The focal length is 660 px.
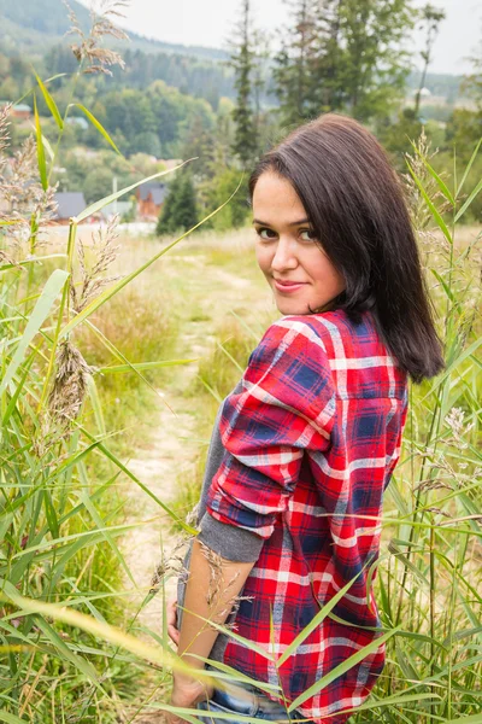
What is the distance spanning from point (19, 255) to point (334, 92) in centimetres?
3066

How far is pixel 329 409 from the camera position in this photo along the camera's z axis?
0.97m

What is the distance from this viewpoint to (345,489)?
101 centimetres

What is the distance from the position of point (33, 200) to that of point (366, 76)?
29.8 meters

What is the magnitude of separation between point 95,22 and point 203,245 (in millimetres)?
15214

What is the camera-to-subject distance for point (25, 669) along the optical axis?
1.32 m

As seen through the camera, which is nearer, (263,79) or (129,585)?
(129,585)

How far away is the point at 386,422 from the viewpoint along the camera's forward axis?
109 centimetres

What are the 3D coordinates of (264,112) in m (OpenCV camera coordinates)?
(1.40, -14.87, 39.44)

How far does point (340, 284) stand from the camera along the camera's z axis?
1123mm

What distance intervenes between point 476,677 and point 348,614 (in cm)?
40

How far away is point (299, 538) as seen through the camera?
3.54 feet

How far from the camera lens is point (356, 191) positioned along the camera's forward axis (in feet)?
3.51

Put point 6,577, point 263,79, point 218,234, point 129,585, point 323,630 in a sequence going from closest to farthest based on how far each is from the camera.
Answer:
point 6,577
point 323,630
point 129,585
point 218,234
point 263,79

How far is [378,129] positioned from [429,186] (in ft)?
98.0

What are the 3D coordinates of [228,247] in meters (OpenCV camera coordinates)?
(-0.26, -2.31, 13.41)

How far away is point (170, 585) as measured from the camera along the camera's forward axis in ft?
8.33

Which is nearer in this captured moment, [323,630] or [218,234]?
[323,630]

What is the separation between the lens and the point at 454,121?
2189 centimetres

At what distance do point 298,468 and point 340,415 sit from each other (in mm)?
103

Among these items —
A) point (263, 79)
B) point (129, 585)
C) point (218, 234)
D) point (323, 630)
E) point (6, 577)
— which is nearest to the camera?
point (6, 577)

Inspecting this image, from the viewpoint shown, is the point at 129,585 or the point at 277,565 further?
the point at 129,585

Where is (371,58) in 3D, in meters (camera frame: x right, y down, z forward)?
(5.50, -12.75, 27.75)
